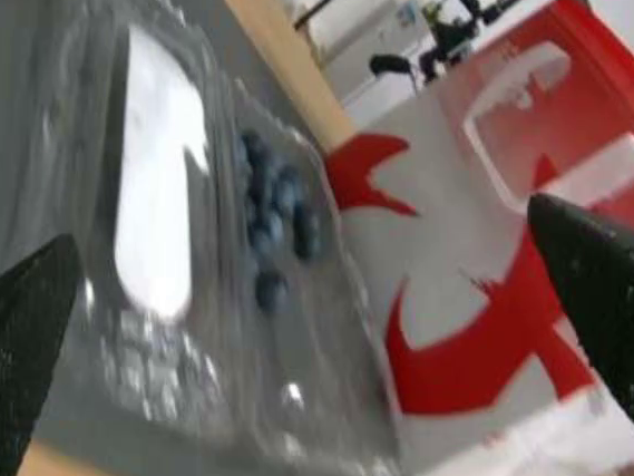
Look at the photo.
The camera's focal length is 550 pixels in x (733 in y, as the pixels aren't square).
Out of the spot at pixel (x=235, y=301) and the spot at pixel (x=489, y=196), which is closer in? Answer: the spot at pixel (x=235, y=301)
Give an estimate of the distance between the spot at pixel (x=513, y=42) and the spot at pixel (x=589, y=238). Answer: about 50 cm
In this picture, how far from the camera is the spot at pixel (x=88, y=348)? Answer: about 18 cm
Give the depth of the spot at pixel (x=513, y=42) relative to the camera. Answer: about 56 cm
